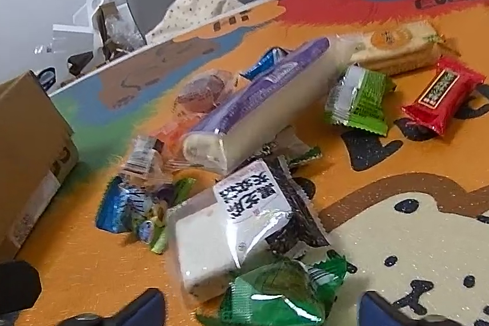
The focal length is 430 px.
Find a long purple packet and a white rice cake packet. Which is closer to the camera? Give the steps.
Long purple packet: at (265, 97), depth ≈ 23.6 cm
White rice cake packet: at (225, 240), depth ≈ 20.2 cm
Comparison: 20.2 < 23.6
Answer: white rice cake packet
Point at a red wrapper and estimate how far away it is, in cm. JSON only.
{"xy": [444, 95], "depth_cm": 23.4}
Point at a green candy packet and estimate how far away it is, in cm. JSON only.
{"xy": [276, 303], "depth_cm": 14.7}
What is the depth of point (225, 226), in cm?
20.6
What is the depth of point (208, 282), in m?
0.196
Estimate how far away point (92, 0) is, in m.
1.718
